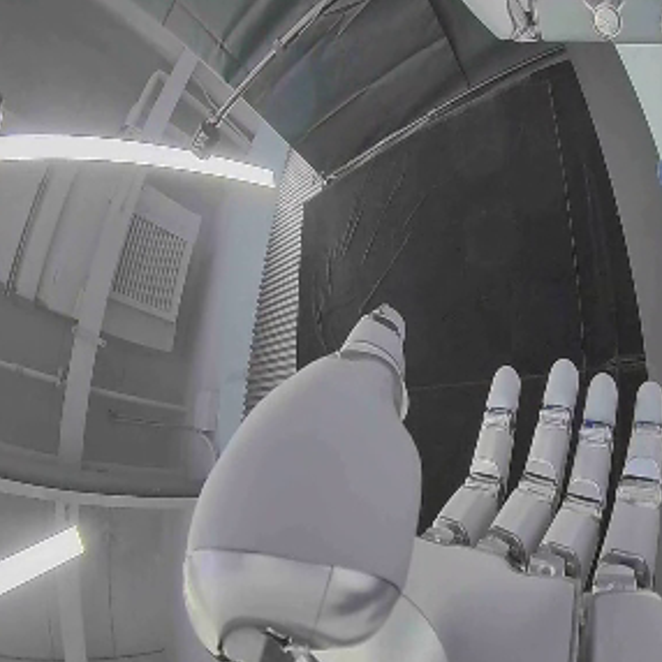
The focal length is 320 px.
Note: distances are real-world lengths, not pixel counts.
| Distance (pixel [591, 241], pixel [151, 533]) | 10 ft |
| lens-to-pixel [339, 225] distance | 5 ft |
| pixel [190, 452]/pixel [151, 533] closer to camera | pixel [151, 533] |
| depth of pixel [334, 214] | 5 ft |
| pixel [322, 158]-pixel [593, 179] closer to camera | pixel [593, 179] |
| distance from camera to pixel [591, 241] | 2 ft |
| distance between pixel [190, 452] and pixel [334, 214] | 7 ft |
